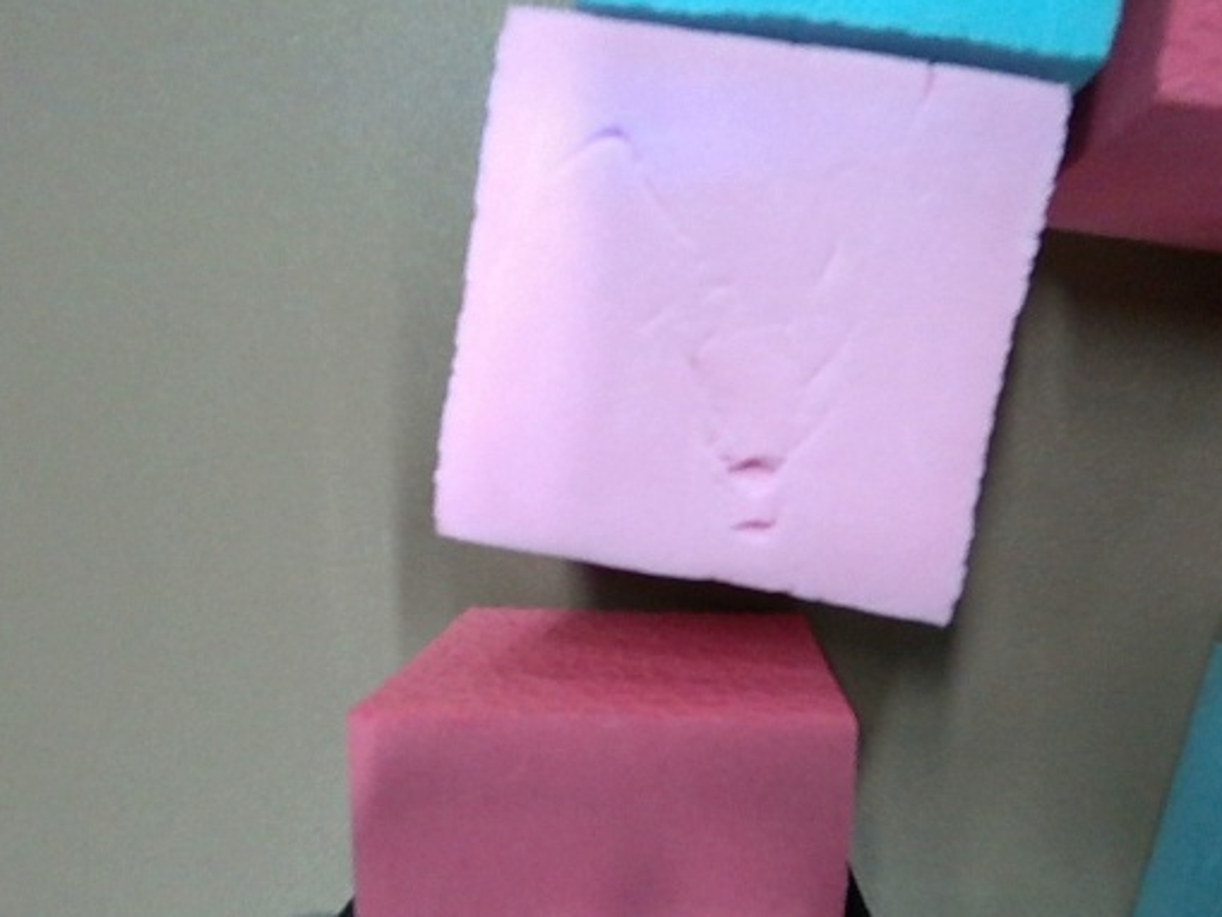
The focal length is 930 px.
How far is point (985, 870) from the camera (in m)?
0.170
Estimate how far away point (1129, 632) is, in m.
0.162
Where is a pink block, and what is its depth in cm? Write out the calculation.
Location: (606, 800)
Opposite edges: (356, 860), (846, 860)
Apparent size = 846 − 356 = 490 px
Real size ≈ 5.7 cm
Distance from the camera = focal length × real size ÷ apparent size = 930 × 5.7 ÷ 490 = 10.8 cm
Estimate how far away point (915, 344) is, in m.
0.104
